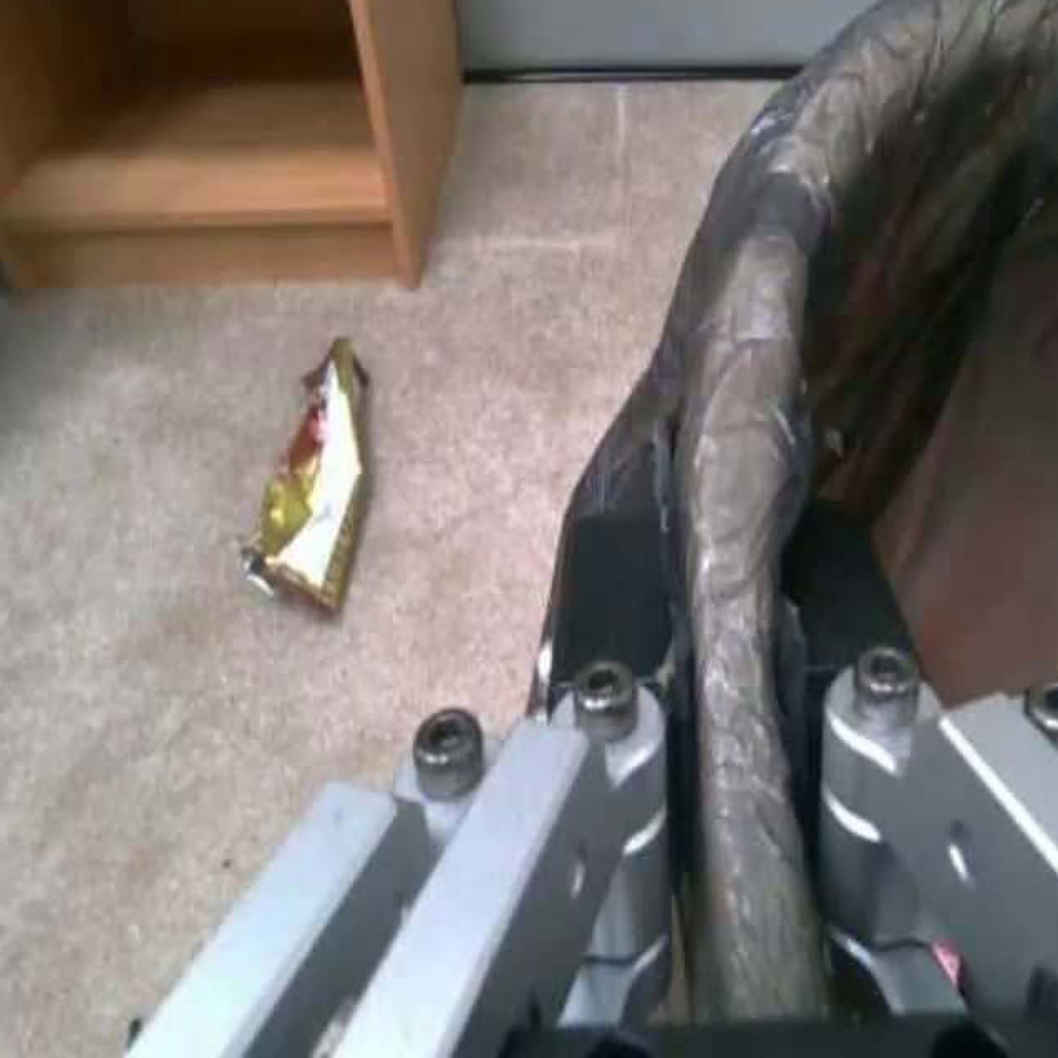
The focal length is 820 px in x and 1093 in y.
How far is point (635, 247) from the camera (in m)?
0.841
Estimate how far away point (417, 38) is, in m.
0.790
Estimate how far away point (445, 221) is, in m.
0.862
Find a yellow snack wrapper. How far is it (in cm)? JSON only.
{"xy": [302, 546], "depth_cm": 59.0}
